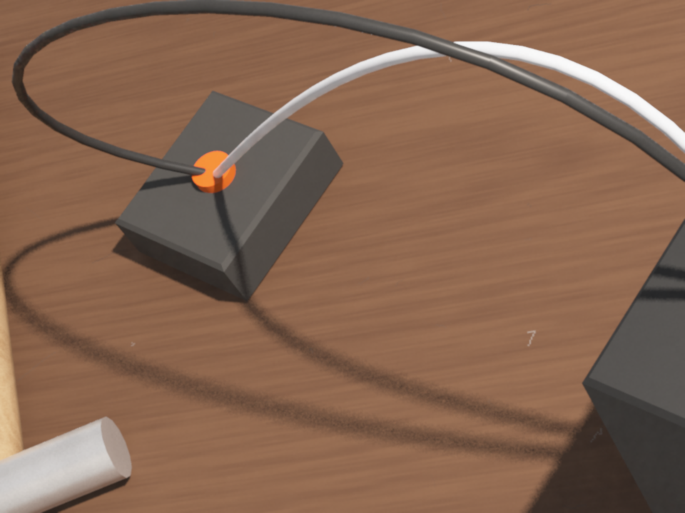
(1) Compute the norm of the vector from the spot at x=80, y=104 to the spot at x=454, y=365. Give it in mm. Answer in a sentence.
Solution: Measured point to point, the spot at x=80, y=104 and the spot at x=454, y=365 are 262 mm apart.
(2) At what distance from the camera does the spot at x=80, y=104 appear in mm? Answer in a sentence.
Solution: The z-distance from the camera to the spot at x=80, y=104 is 868 mm.
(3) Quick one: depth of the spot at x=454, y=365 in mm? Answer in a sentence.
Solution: Looking through the camera, the spot at x=454, y=365 is about 709 mm away.
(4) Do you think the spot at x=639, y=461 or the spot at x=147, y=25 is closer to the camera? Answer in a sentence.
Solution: Looking at the spot at x=639, y=461 and the spot at x=147, y=25, the camera sits closer to the spot at x=639, y=461.
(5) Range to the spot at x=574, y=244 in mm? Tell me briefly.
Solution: The camera depth at the spot at x=574, y=244 is 719 mm.
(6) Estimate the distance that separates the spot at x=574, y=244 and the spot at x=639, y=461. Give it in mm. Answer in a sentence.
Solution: The spot at x=574, y=244 and the spot at x=639, y=461 sit about 157 mm from each other.
